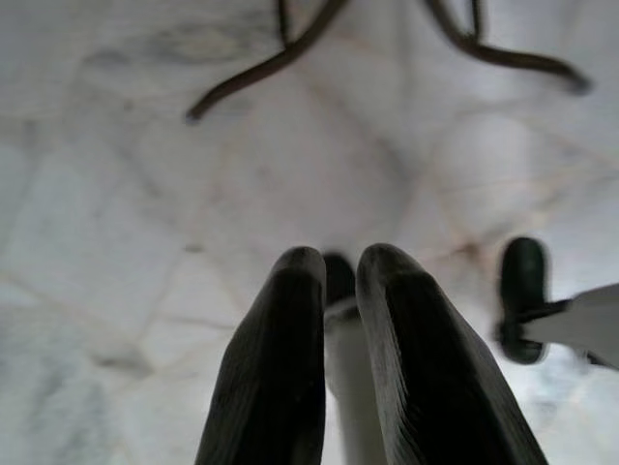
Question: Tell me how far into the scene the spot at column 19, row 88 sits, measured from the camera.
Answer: I'd say 84.1 cm.

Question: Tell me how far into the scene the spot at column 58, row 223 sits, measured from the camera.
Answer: I'd say 79.0 cm.

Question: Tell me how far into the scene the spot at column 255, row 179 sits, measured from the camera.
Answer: I'd say 66.8 cm.

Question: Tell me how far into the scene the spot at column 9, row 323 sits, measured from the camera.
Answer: I'd say 76.8 cm.

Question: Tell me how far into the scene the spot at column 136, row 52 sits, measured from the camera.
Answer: I'd say 81.9 cm.

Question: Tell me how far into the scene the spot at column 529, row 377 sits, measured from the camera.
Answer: I'd say 61.5 cm.

